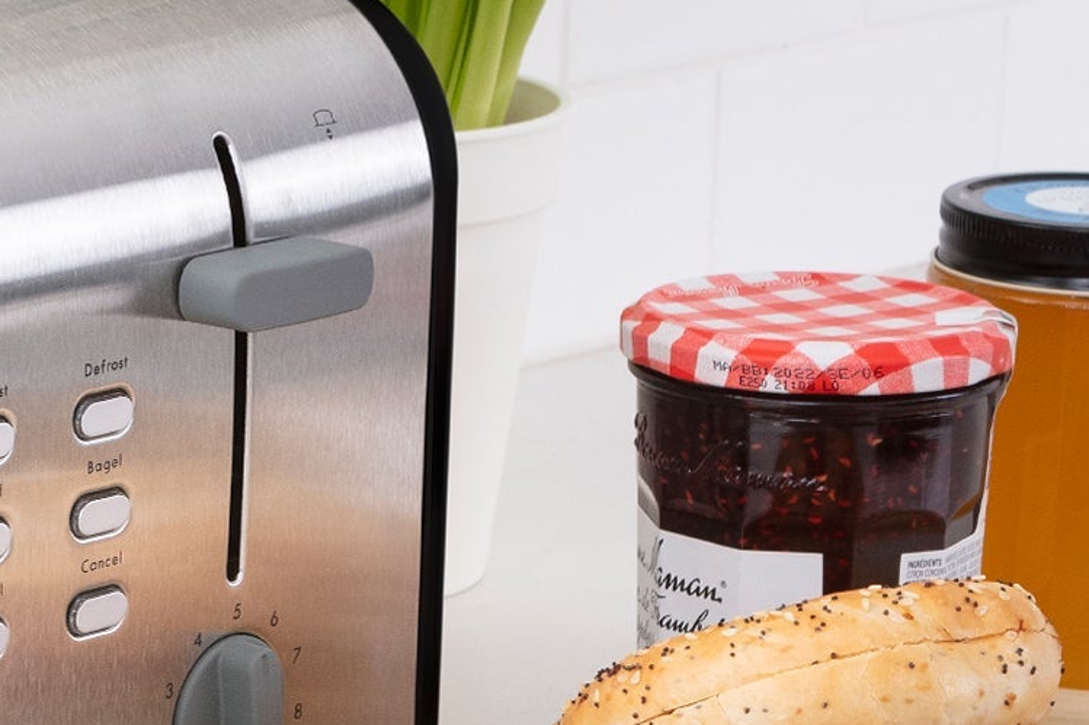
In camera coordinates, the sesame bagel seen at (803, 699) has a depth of 1.2 m.
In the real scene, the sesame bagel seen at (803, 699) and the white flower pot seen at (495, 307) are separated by 0.3 m, point to point.
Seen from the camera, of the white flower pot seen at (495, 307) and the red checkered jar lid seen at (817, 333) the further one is the white flower pot.
